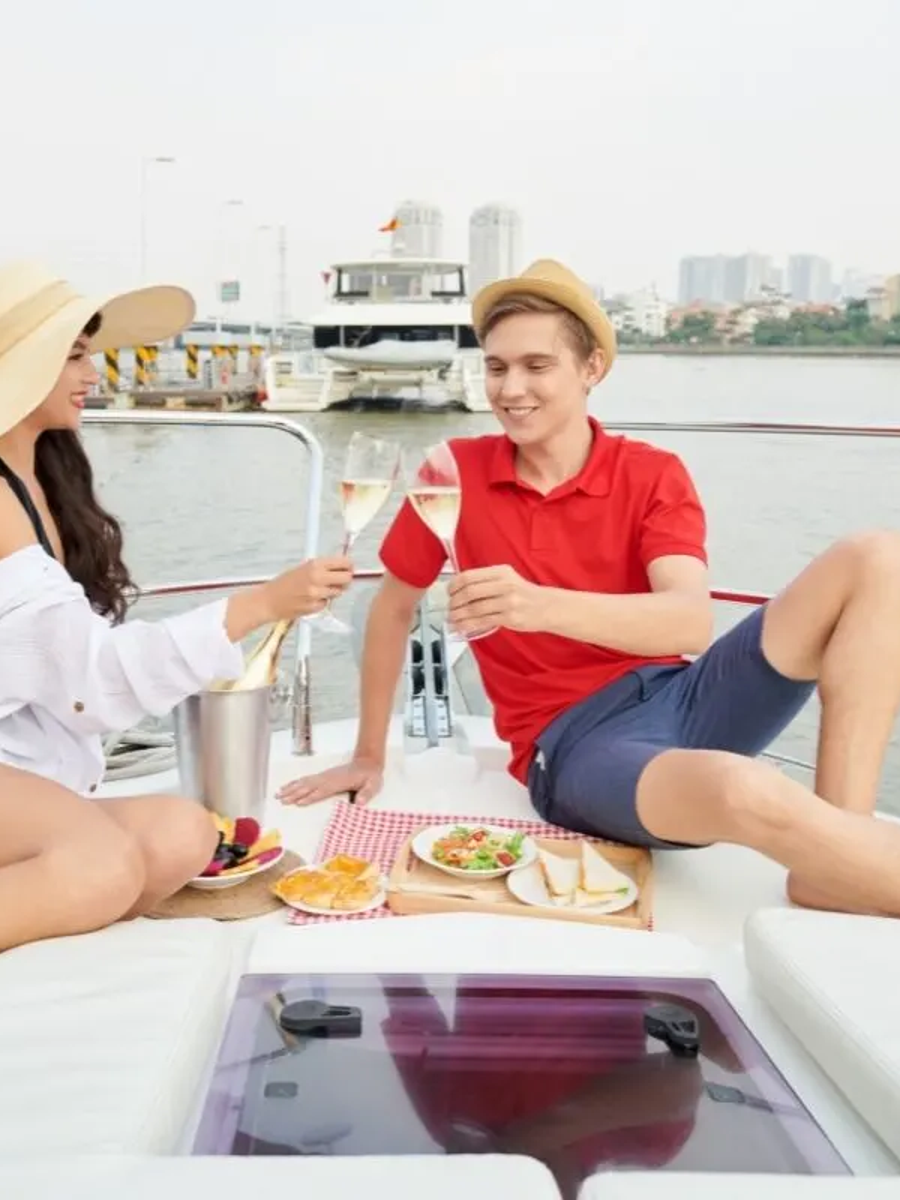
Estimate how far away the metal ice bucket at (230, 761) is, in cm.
190.9
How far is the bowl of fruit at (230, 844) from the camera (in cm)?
172.4
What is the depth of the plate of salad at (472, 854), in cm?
172.7
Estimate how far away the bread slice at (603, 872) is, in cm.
162.2
